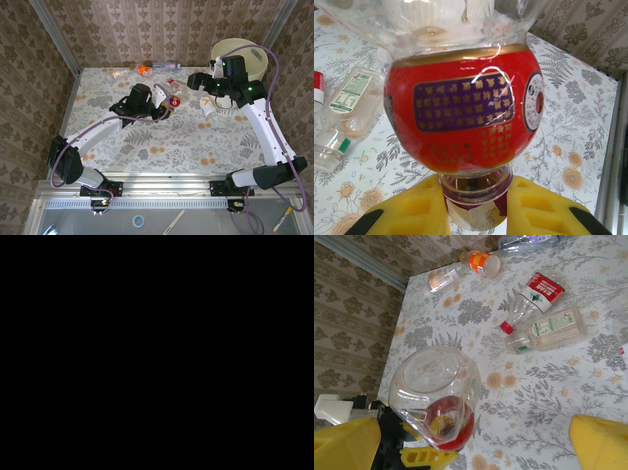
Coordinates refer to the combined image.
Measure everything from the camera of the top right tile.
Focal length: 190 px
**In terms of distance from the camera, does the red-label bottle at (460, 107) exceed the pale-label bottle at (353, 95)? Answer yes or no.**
No

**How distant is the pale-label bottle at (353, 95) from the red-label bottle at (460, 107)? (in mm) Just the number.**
286

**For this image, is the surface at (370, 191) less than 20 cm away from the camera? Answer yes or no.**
No

